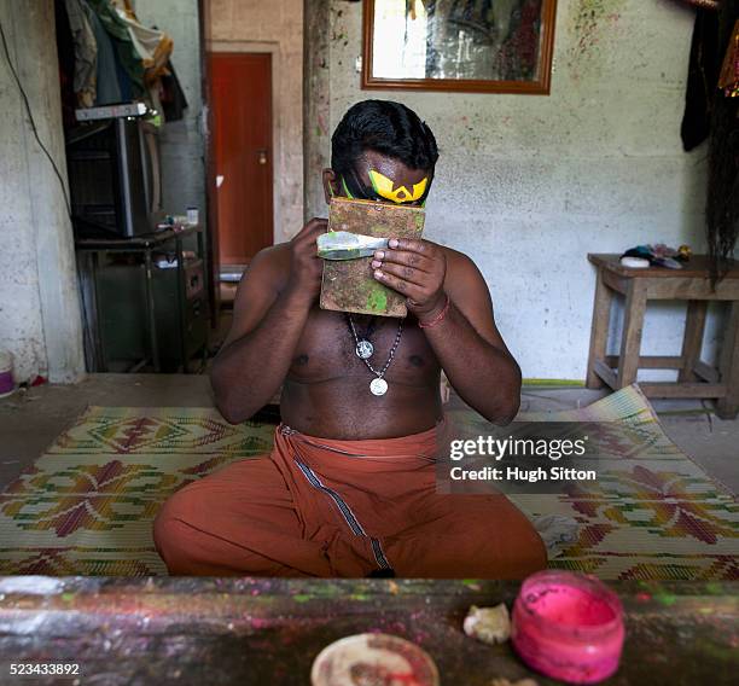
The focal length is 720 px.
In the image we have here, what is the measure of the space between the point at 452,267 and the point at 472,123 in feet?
6.75

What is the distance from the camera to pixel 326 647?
0.95 metres

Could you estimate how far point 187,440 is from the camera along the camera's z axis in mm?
3076

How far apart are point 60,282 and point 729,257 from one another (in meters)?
3.54

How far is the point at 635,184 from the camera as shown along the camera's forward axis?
390 centimetres

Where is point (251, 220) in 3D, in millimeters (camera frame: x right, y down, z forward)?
(-1350, -1405, 8250)

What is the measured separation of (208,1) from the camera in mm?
5715

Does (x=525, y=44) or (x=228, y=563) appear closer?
(x=228, y=563)

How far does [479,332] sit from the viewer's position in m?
1.92

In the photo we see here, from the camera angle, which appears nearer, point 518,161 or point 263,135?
point 518,161

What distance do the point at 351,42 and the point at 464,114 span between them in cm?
68

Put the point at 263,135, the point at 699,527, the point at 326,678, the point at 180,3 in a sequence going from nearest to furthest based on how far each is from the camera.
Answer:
1. the point at 326,678
2. the point at 699,527
3. the point at 180,3
4. the point at 263,135

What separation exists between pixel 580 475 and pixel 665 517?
0.42m

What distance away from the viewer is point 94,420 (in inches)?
128

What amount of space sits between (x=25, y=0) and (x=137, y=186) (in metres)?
1.05

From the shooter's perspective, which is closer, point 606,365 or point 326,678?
point 326,678

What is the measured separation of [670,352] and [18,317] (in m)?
3.62

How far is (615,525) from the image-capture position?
7.79 feet

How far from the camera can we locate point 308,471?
5.93 ft

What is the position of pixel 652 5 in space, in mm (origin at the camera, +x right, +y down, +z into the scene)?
(1453, -1732, 3693)

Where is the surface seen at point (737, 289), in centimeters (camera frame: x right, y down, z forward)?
(177, -26, 346)

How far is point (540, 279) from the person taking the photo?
13.2ft

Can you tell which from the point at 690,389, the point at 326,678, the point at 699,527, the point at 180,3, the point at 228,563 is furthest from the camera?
the point at 180,3
